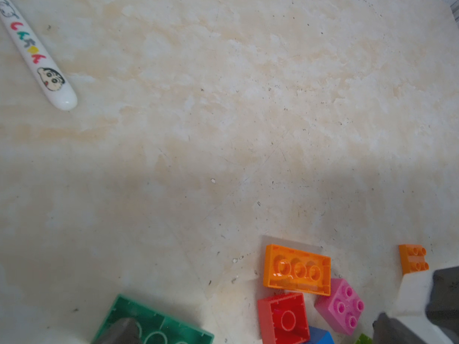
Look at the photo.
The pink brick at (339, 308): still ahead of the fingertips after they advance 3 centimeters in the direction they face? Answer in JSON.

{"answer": true}

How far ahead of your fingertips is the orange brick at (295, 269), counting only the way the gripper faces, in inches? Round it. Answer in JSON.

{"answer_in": 4}

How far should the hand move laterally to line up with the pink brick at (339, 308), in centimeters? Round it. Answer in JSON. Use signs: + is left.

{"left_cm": -8}

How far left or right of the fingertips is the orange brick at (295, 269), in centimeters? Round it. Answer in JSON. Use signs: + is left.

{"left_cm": -4}

